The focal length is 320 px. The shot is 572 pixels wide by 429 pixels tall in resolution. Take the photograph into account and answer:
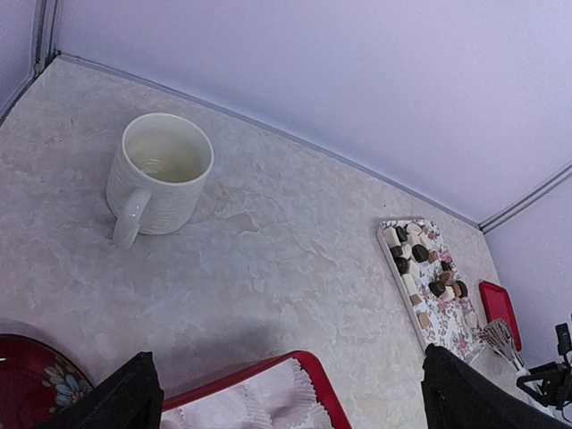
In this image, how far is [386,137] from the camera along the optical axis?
57.1 centimetres

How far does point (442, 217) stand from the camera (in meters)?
0.712

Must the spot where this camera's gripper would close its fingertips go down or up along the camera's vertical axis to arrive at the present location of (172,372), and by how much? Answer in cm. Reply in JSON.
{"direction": "down", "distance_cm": 9.0}

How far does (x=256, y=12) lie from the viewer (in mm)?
366

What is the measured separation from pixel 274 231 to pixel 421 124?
1.195 feet

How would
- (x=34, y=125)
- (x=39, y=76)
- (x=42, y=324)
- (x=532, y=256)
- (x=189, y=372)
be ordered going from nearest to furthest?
(x=42, y=324) → (x=189, y=372) → (x=34, y=125) → (x=39, y=76) → (x=532, y=256)

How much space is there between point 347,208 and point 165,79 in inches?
14.08

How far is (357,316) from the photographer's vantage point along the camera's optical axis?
0.398m

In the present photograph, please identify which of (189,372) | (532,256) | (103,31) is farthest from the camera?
(532,256)

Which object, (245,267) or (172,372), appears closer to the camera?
(172,372)

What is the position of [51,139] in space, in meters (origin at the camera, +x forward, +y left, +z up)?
(0.290, 0.274, 0.088)

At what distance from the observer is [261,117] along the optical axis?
0.518 m

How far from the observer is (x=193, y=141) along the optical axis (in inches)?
11.94

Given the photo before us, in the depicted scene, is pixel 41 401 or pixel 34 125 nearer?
pixel 41 401

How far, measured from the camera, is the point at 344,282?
420 mm

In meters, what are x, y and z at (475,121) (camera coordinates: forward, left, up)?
(0.544, -0.384, 0.189)

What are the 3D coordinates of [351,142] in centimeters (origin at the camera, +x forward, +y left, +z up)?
(57.9, -12.3, 13.7)

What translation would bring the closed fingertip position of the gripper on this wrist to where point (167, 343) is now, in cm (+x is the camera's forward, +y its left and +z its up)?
(16.6, 11.1, -6.7)

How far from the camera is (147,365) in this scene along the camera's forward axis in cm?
8.9

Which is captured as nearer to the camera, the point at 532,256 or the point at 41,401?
the point at 41,401

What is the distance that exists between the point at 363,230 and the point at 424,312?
176 millimetres

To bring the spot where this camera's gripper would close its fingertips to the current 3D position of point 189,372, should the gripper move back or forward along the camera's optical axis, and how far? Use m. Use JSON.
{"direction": "forward", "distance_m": 0.161}

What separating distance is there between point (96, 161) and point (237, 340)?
0.252 m

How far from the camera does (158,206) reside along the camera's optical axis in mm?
270

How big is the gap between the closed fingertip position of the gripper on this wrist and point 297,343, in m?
0.255

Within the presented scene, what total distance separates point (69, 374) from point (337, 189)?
1.494ft

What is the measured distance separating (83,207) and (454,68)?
1.887ft
